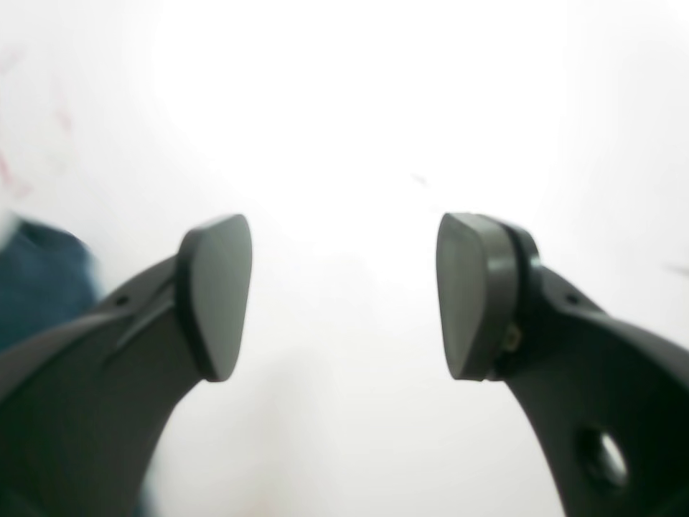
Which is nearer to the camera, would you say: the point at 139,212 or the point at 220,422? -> The point at 220,422.
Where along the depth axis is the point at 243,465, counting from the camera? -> About 7.9 inches.
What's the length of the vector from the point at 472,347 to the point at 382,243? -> About 4.7 inches.
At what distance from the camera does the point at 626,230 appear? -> About 6.6 inches.
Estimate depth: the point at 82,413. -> About 2.5 inches.
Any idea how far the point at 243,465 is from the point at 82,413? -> About 6.3 inches.
